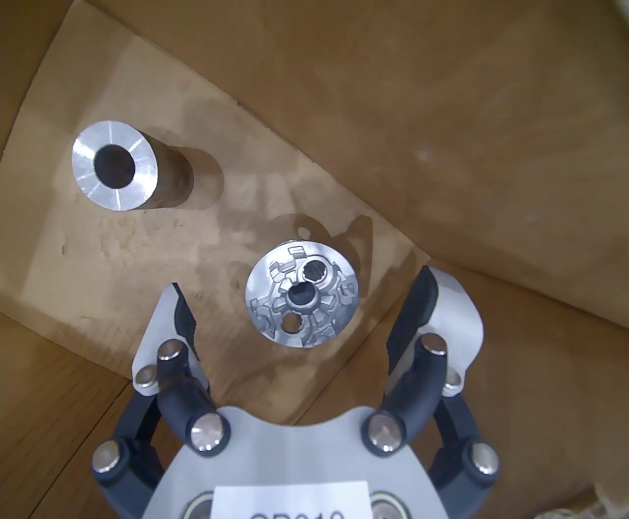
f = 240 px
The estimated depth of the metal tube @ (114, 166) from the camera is 4.2 in.
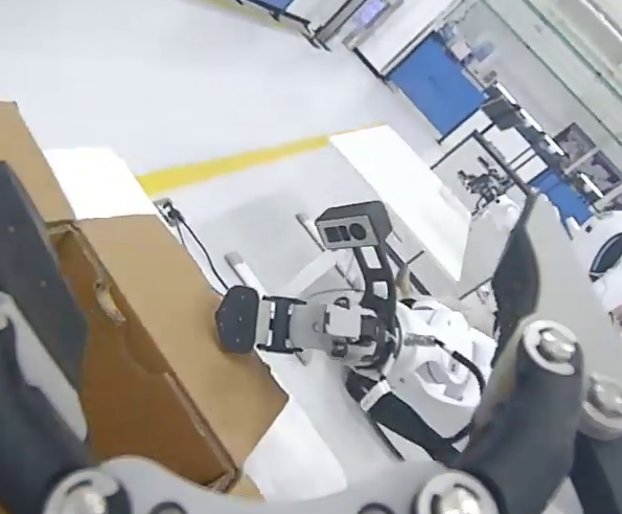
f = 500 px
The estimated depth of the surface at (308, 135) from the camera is 142.3 in.
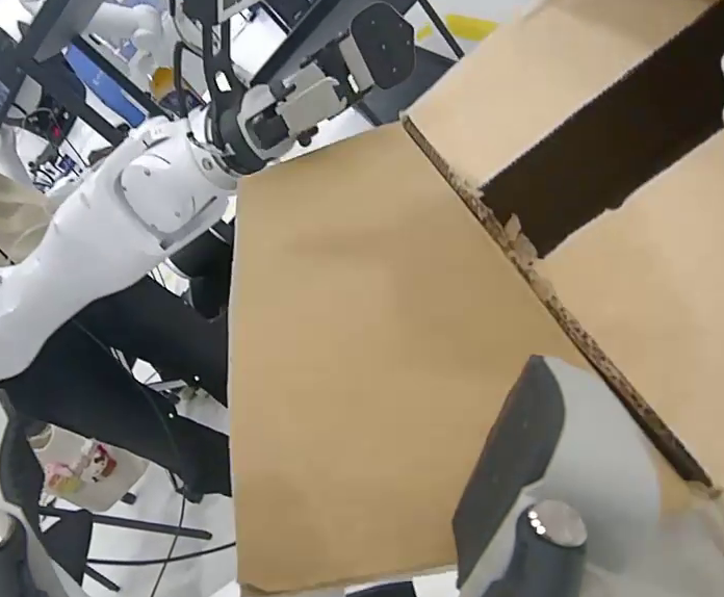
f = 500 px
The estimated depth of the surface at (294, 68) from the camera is 36.0 in.
